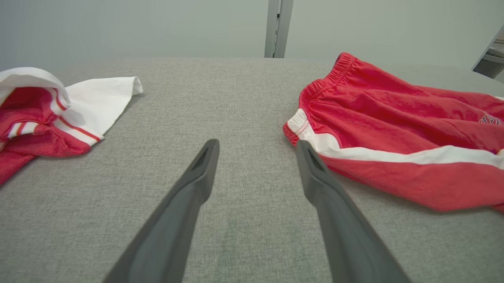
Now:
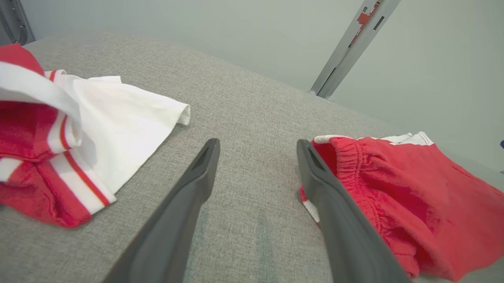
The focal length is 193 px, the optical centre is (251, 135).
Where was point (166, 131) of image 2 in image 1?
[127, 99]
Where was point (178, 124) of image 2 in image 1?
[135, 94]
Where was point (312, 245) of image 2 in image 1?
[243, 128]
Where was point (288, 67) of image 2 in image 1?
[234, 50]
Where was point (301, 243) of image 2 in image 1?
[234, 129]
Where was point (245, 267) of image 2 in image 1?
[195, 147]
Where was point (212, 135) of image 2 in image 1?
[163, 95]
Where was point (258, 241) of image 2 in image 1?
[203, 134]
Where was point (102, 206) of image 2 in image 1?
[96, 141]
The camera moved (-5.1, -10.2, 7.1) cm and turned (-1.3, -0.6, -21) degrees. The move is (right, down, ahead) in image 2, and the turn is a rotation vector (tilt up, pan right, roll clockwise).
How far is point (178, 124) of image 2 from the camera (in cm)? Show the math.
In image 1: (135, 94)
Lens distortion: small
With the camera's turn undone = (135, 94) rotated by (1.3, 0.6, 21) degrees = (160, 51)
Shift in y = 51 - 124 = -73 px
Pixels from centre = 51 - 135 = -84 px
Depth = (focal length × move down - pixels from centre × move ahead) / shift = (193 × (-10.2) - (-84) × 7.1) / (-73) = (-1968.6 - (-596.4)) / (-73) = -1372.2 / (-73) = 18.8 cm
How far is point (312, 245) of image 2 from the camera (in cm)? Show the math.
In image 1: (243, 128)
Lens distortion: small
With the camera's turn undone = (243, 128) rotated by (1.3, 0.6, 21) degrees = (249, 122)
Shift in y = 122 - 245 = -123 px
Pixels from centre = 122 - 135 = -13 px
Depth = (focal length × move down - pixels from centre × move ahead) / shift = (193 × (-10.2) - (-13) × 7.1) / (-123) = (-1968.6 - (-92.3)) / (-123) = -1876.3 / (-123) = 15.3 cm
